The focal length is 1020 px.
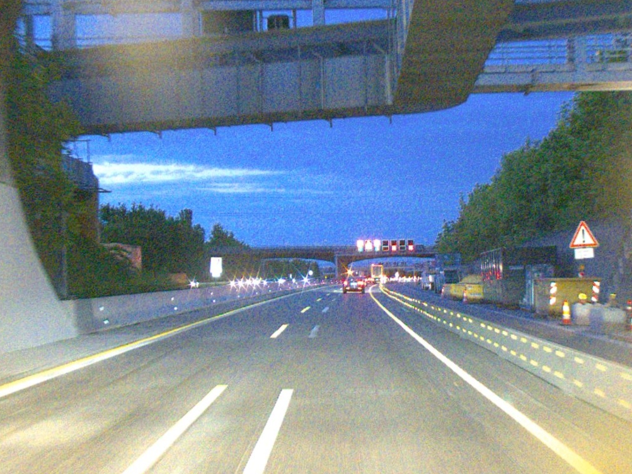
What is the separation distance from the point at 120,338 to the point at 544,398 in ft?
43.0

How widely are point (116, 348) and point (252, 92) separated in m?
6.71

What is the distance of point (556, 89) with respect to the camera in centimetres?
2906

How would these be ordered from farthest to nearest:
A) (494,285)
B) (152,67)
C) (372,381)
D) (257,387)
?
1. (494,285)
2. (152,67)
3. (372,381)
4. (257,387)

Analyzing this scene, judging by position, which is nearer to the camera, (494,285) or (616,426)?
(616,426)

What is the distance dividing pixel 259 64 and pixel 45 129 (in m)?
5.77

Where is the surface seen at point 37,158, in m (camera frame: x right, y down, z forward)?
(-5.30, -1.42, 19.67)

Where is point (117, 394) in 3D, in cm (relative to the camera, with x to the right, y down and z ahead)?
(-254, 192, 1308)

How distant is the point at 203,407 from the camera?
1177 centimetres

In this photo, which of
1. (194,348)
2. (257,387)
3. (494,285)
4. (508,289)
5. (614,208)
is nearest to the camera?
(257,387)

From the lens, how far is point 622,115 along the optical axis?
145 ft

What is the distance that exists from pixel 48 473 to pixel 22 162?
1262 centimetres

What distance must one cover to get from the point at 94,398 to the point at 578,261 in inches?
1399

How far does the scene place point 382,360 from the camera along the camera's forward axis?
1799 cm

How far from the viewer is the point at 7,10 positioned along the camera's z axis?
14.8 m

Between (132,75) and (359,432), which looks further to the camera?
(132,75)

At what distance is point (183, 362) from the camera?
698 inches

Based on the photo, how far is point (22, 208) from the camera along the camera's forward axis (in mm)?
20431

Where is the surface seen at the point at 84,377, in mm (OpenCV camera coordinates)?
(-3437, 1987, 15171)

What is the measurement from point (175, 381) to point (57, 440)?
5.27 meters

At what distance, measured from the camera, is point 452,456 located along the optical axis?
8540 mm

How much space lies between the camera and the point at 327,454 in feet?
28.5

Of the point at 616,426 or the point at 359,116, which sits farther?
the point at 359,116
